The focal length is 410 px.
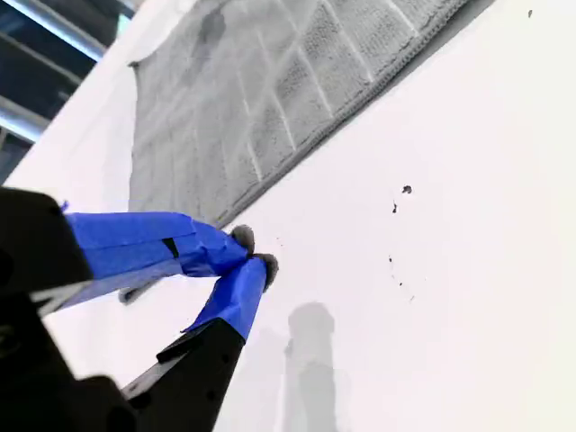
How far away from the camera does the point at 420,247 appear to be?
0.470ft

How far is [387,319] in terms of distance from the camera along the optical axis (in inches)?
5.45

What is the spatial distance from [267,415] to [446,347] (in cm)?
7.2

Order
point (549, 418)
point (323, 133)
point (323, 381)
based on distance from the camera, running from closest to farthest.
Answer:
point (549, 418) < point (323, 381) < point (323, 133)

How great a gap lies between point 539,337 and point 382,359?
4.6cm

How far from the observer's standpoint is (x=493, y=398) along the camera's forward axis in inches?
4.33

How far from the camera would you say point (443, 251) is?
0.452ft

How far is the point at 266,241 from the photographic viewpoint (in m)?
0.19

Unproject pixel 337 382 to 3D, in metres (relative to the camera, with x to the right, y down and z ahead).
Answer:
(0.016, 0.057, 0.141)

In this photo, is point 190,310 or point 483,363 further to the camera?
point 190,310

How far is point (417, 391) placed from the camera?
0.12 meters

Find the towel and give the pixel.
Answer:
(262, 100)

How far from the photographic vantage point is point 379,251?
0.15m

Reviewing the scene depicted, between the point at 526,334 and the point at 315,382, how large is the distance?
2.78 inches

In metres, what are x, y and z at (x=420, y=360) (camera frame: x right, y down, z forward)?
(0.040, 0.045, 0.126)

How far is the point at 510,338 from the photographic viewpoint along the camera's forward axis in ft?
0.37

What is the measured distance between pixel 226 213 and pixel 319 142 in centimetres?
6.4

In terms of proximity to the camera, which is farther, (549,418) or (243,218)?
(243,218)
